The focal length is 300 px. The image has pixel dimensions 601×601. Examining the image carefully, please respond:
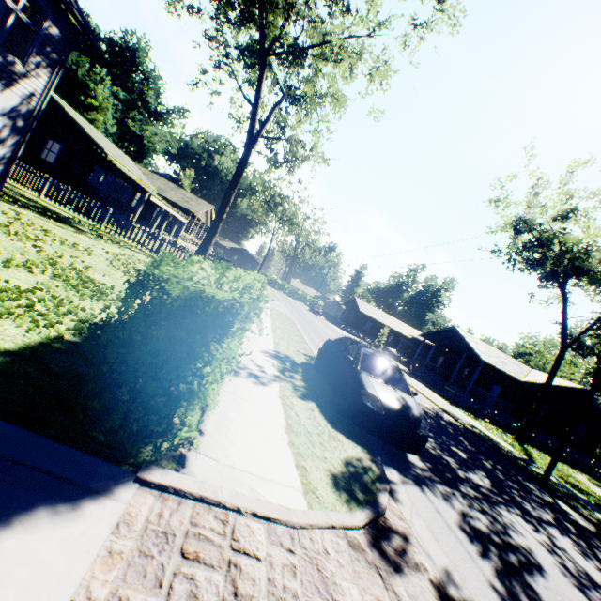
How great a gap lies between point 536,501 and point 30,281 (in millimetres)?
13153

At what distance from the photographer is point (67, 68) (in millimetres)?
46375

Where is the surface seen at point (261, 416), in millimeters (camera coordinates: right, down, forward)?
(-596, 1774, 4598)

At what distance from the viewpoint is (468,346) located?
29.7m

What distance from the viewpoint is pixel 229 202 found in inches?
734

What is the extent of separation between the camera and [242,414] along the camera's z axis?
4.35 m

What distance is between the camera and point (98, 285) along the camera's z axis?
6.88 meters

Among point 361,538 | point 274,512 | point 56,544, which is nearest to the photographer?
point 56,544

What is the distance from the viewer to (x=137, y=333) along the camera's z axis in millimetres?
2510

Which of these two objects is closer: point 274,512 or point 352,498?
point 274,512

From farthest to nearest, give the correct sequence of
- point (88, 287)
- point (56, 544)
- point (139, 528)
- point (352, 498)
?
point (88, 287) → point (352, 498) → point (139, 528) → point (56, 544)

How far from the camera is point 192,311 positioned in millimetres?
2547

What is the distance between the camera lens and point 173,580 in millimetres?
1929

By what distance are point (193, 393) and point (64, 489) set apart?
1.05 m

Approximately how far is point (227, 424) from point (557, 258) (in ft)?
76.4

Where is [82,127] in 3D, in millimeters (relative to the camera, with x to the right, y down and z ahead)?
(-15474, -12279, 21297)

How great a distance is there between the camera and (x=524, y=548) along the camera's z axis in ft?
16.5

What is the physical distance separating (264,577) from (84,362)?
2.33 metres

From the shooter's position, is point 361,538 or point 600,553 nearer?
point 361,538

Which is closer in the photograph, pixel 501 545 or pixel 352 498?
pixel 352 498

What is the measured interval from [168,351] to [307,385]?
5420mm

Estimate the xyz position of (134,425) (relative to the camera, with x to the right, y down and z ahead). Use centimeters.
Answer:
(-136, 103, 247)

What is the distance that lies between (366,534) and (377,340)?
124 ft
